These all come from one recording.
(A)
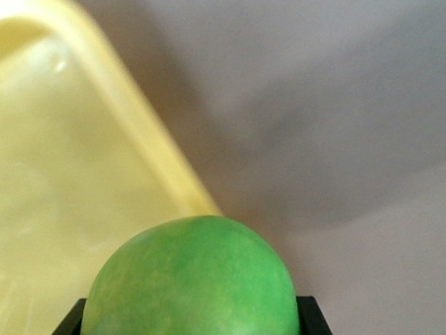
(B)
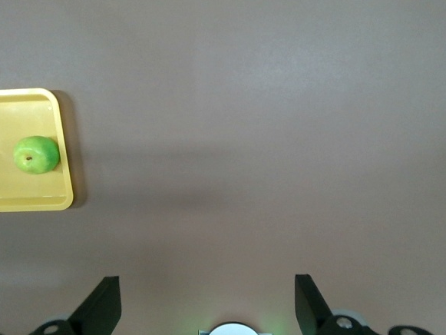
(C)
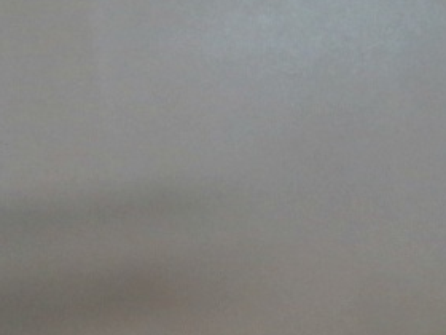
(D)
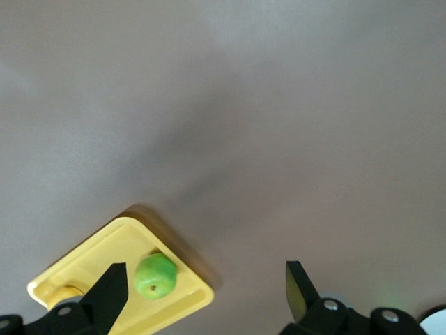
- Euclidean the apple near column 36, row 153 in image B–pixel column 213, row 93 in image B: 38 cm
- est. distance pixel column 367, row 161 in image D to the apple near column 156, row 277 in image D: 42 cm
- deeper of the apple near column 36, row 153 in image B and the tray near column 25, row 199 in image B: The tray
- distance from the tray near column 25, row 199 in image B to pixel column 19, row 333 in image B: 39 cm
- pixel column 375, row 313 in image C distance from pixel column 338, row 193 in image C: 14 cm
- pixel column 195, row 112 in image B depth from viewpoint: 63 cm
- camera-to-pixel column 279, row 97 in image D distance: 41 cm
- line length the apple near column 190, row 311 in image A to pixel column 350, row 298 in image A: 19 cm
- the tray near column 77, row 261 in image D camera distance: 56 cm
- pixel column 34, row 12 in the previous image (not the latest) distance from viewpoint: 62 cm
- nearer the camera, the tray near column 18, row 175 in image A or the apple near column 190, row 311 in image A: The apple
